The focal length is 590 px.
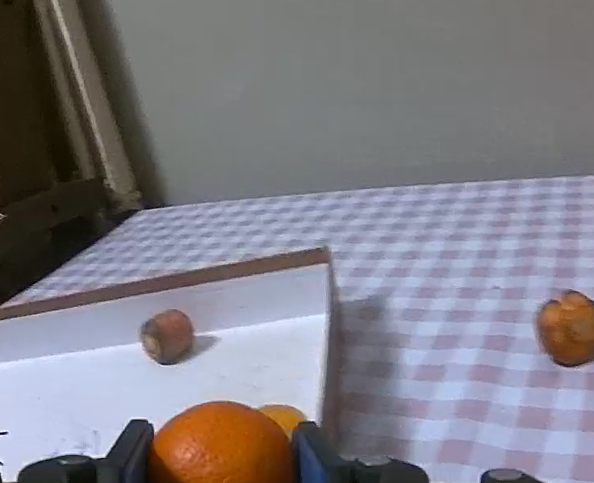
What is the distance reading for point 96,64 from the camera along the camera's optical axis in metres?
0.759

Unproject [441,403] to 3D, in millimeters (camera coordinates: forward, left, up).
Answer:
(272, -70, -75)

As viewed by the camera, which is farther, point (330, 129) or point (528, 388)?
point (330, 129)

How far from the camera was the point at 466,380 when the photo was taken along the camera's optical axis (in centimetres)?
28.5

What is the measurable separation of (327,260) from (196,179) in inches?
18.14

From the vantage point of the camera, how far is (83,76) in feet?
2.463

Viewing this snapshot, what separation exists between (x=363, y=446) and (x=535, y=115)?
1.380 feet

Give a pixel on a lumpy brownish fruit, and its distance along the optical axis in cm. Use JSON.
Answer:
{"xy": [570, 326], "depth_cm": 26.4}

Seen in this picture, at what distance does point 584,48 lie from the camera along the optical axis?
50.4cm

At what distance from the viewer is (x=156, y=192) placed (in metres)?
0.835

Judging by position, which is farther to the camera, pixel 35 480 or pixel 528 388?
pixel 528 388

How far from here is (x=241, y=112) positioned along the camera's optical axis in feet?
2.361

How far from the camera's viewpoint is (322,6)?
617mm

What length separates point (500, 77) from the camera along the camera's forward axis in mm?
557

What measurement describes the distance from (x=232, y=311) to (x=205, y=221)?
29.7cm

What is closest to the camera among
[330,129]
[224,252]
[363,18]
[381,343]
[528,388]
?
[528,388]

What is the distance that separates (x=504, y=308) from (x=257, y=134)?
0.446 meters

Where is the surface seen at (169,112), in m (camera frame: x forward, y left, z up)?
(0.768, 0.164, 0.171)
